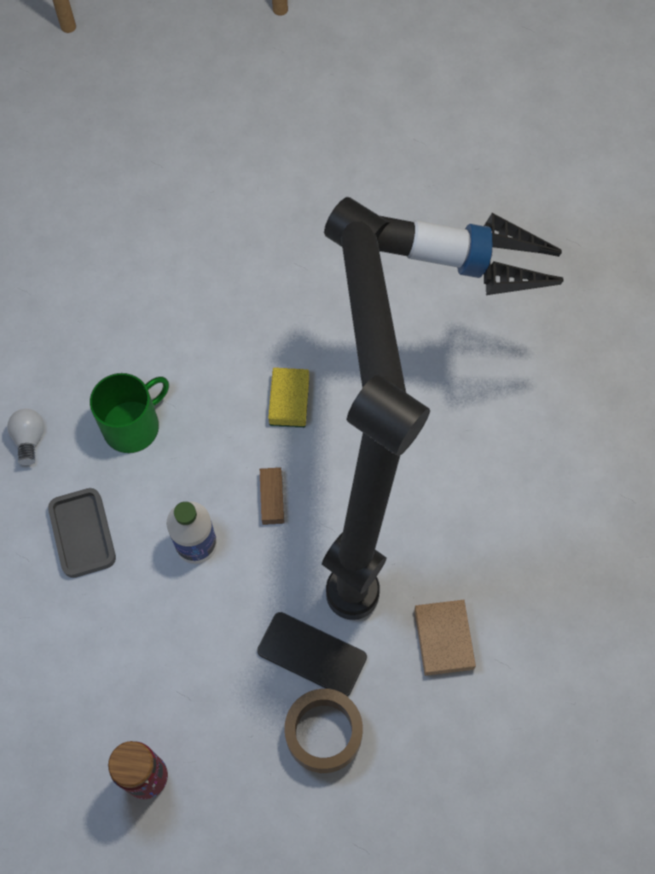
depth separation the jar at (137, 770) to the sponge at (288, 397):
0.31 metres.
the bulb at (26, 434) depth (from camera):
1.71 metres.
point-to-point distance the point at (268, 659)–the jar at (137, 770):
0.26 metres.
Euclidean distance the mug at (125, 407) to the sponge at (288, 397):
0.25 metres.
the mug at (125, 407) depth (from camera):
1.77 metres.
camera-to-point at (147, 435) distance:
1.72 metres.
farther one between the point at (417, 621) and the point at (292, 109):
The point at (292, 109).
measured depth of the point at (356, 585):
1.48 metres.
